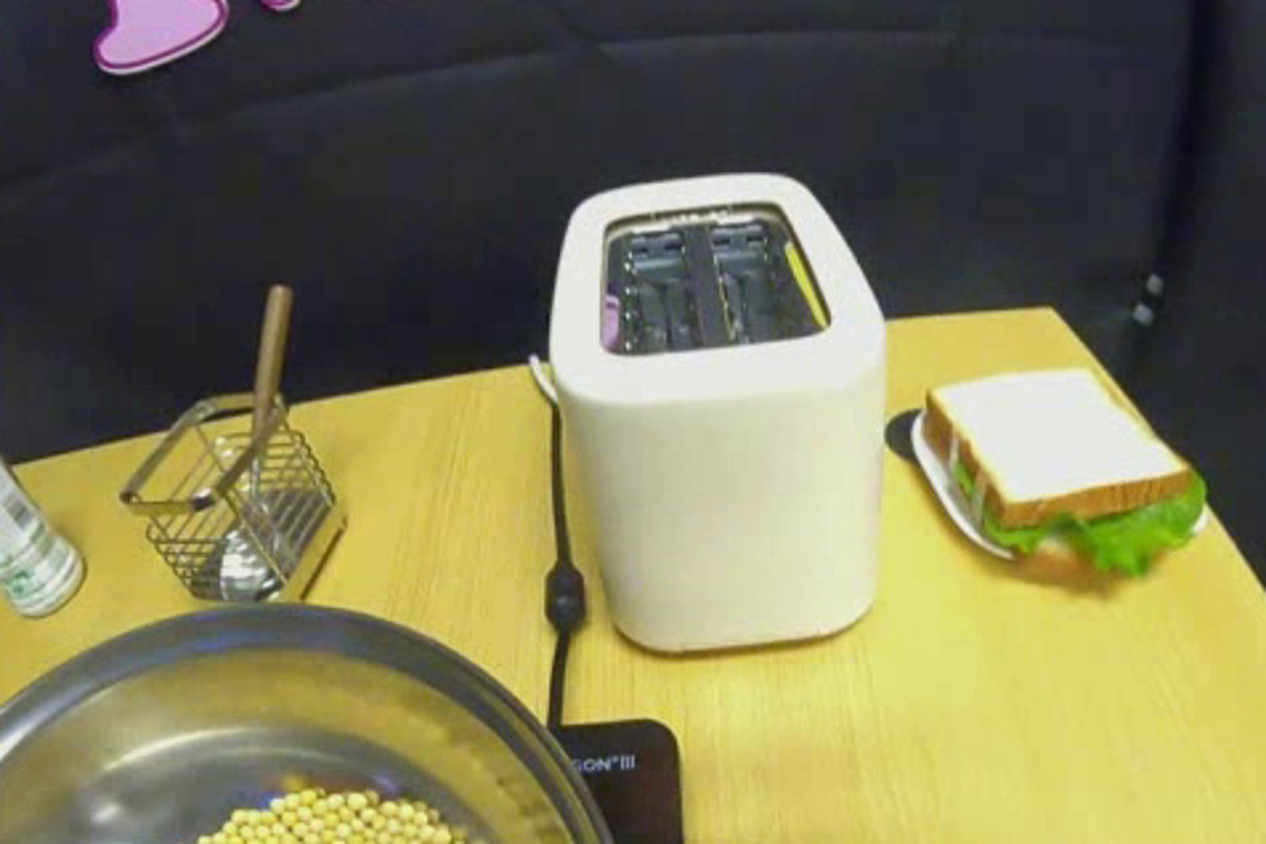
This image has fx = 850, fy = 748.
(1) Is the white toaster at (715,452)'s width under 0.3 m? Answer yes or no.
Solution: Yes
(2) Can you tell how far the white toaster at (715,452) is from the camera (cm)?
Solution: 29.7 cm
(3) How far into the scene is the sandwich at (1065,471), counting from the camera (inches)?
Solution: 14.2 in
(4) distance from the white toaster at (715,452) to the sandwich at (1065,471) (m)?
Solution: 0.181 m
